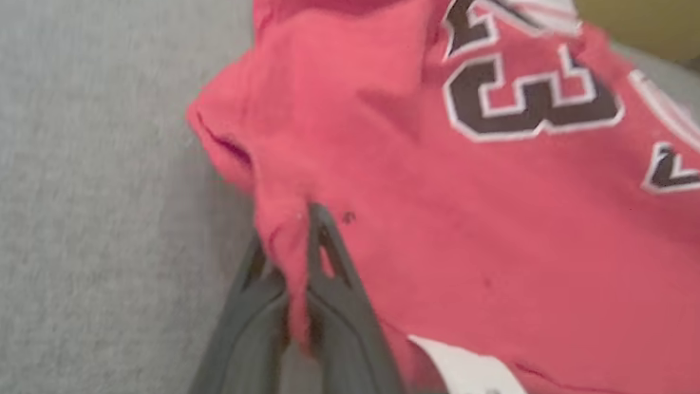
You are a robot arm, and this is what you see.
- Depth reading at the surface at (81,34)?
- about 171 mm
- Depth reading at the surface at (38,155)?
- about 137 mm
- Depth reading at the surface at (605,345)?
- about 172 mm
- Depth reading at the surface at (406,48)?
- about 205 mm
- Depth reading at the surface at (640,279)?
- about 202 mm
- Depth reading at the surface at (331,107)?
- about 173 mm
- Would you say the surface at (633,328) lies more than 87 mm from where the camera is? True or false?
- true
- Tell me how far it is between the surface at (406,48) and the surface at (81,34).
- about 136 mm
